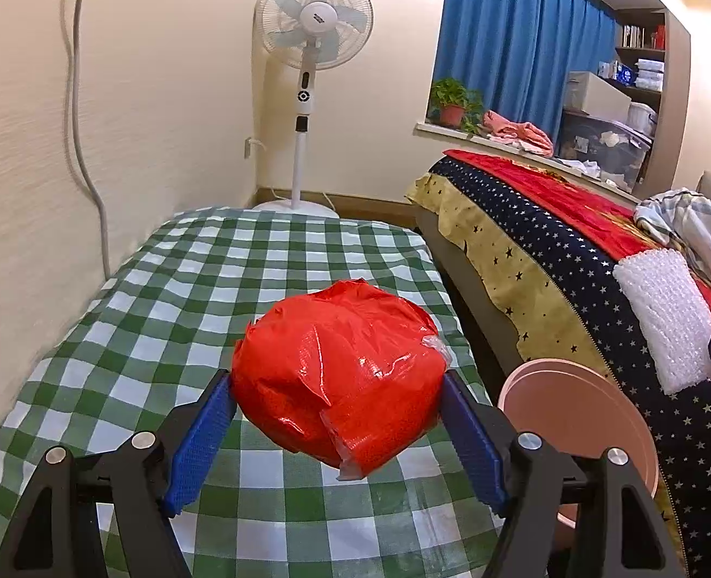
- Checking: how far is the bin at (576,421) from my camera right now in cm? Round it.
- It's 37 cm away.
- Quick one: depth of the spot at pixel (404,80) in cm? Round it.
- Looks like 134 cm.
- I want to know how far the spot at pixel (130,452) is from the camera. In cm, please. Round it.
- 6 cm.
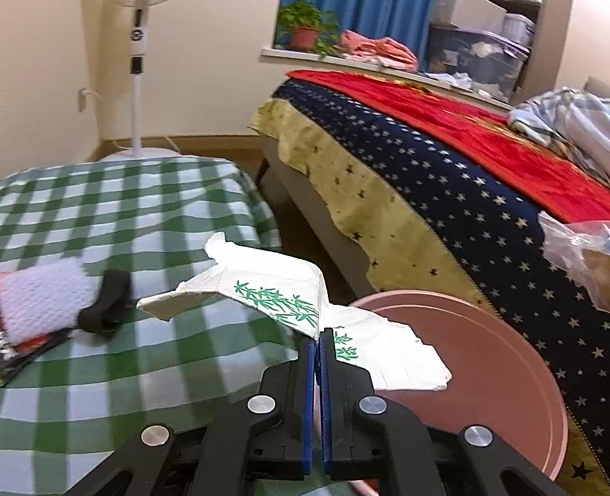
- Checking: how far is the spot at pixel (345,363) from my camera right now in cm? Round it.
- It's 10 cm away.
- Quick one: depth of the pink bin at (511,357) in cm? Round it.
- Looks like 30 cm.
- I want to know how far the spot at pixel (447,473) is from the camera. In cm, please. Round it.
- 6 cm.
